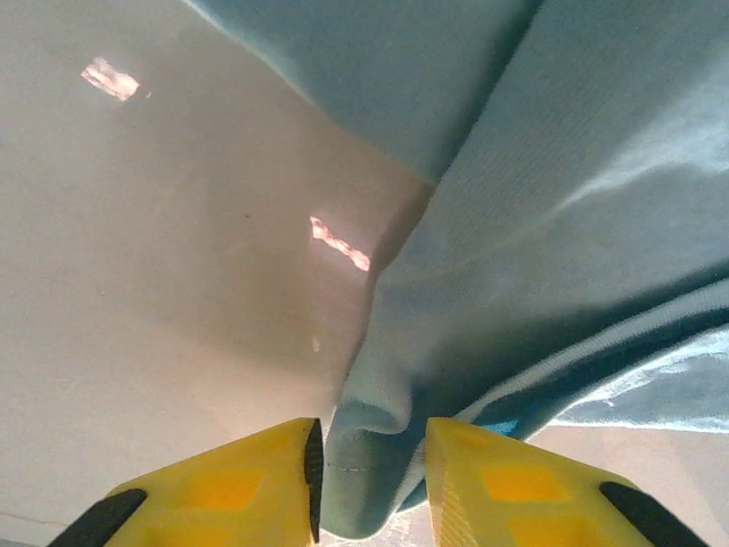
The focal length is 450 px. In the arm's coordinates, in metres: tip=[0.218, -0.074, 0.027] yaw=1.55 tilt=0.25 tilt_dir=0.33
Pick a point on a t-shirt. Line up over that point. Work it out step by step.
T-shirt: at (547, 228)
Spot straight below the gripper: (368, 400)
Offset right in the image: about 0.032 m
Offset up in the image: about 0.043 m
Image right, in the arm's axes = (cos(yaw), sin(yaw)) = (cos(1.55), sin(1.55)) = (0.021, 1.000)
Image up, in the arm's axes = (-sin(yaw), cos(yaw)) = (-1.000, 0.021)
Move = offset right * image right + offset up * image up = 0.032 * (0.021, 1.000) + 0.043 * (-1.000, 0.021) = (-0.042, 0.033) m
New position = tip + move = (0.218, -0.074) + (-0.042, 0.033) = (0.176, -0.041) m
Distance to move = sqrt((-0.042)^2 + 0.033^2) = 0.053 m
Already lined up (within 0.02 m)? 0.053 >= 0.02, so no
